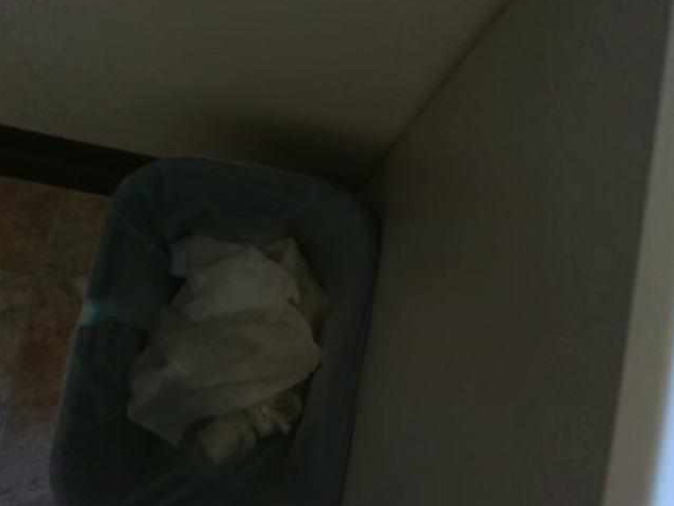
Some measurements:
depth of the trash bin at (349, 274) (centimetres): 68.3
